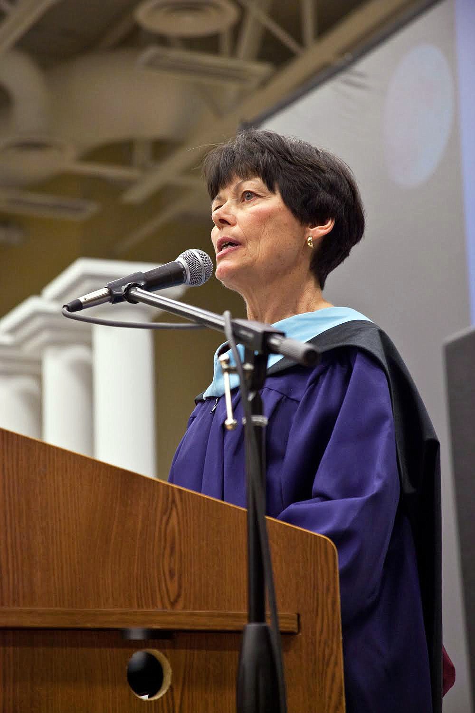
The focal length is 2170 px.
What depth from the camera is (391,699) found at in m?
3.40

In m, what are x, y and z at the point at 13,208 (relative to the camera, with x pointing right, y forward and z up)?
(-1.89, 18.27, 1.25)

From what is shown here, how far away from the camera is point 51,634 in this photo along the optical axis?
263 centimetres

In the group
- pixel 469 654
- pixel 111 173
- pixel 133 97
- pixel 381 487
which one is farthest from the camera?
pixel 111 173

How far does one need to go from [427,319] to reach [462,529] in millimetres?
771

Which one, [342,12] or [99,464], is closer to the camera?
[99,464]

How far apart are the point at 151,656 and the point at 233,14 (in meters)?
10.2

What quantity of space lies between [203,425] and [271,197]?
1.50ft

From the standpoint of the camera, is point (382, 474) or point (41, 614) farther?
point (382, 474)

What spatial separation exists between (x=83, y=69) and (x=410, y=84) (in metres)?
7.91

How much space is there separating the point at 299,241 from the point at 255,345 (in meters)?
1.49

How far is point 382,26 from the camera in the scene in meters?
14.9

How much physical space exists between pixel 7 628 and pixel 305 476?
3.67 feet

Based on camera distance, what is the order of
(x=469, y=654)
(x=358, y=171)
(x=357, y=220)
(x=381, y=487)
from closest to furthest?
(x=381, y=487)
(x=357, y=220)
(x=469, y=654)
(x=358, y=171)

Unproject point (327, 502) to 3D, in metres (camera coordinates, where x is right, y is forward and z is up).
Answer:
(0.14, 3.36, -0.23)

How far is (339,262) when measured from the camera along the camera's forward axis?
14.6ft

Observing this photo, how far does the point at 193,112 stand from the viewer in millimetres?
15383

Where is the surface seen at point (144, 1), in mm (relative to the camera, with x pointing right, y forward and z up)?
(-670, 15664, 2562)

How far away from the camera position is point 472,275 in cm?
651

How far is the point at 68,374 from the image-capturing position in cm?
998

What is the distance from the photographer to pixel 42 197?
58.7 feet

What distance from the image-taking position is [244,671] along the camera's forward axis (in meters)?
2.49

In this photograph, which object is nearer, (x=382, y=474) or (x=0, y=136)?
(x=382, y=474)
